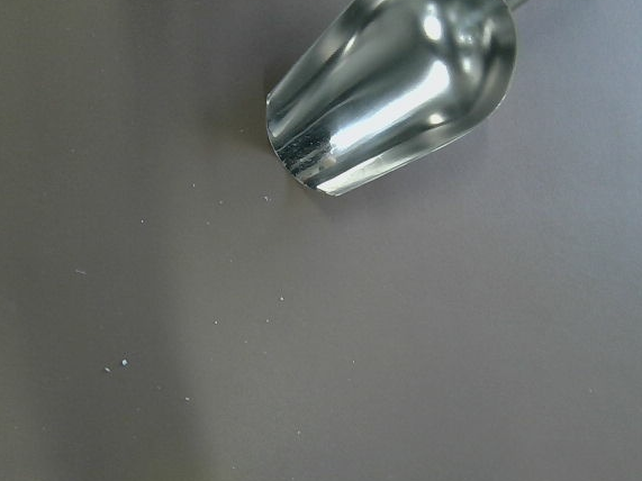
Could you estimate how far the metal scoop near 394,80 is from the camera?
29.4cm
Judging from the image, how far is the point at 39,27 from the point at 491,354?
34.0cm
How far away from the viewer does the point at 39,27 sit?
29.7cm
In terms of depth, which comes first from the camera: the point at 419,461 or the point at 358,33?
the point at 358,33
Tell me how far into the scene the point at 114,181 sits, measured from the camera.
30.7cm
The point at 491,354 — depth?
34.1cm
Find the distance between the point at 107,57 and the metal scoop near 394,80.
16.6cm
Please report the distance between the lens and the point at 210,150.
31.2cm
